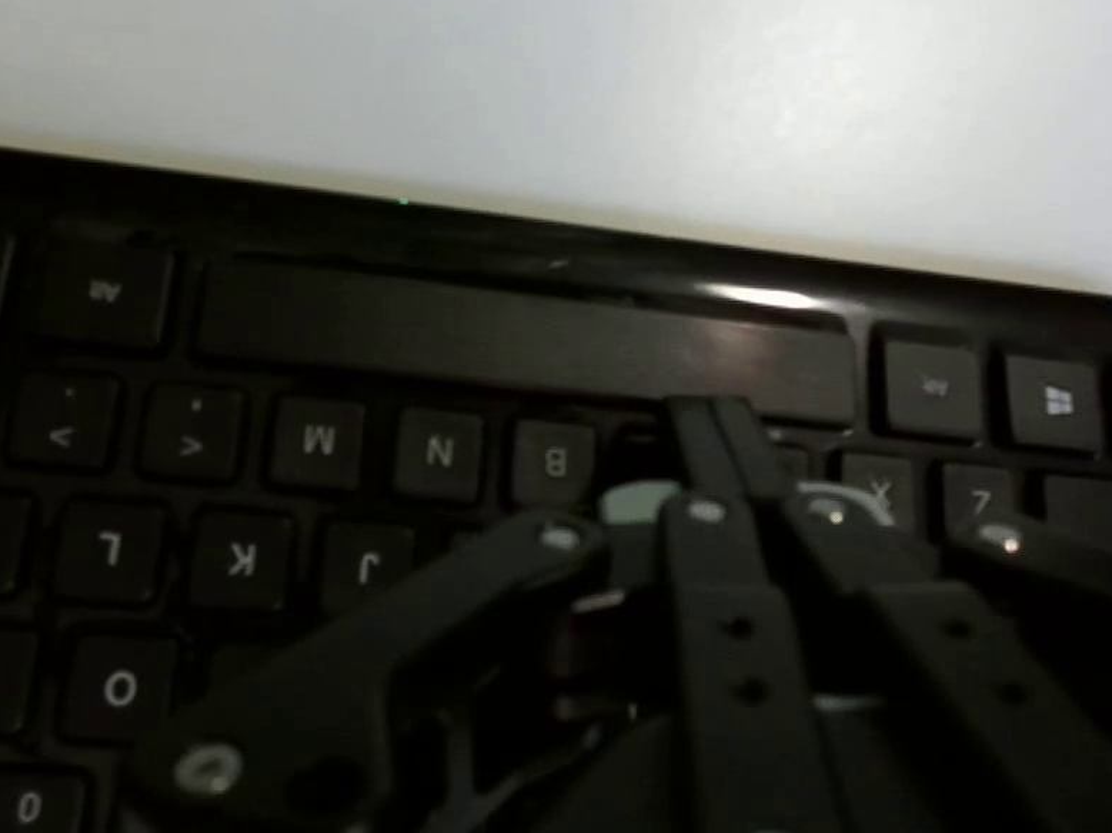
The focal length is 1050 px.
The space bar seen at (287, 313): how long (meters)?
0.110 meters
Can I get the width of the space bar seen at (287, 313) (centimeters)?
1.6 centimeters
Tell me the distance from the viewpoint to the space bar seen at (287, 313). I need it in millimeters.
167 millimeters
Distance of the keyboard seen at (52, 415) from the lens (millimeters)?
157 millimeters
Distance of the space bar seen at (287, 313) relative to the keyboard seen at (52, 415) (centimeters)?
3.8 centimeters
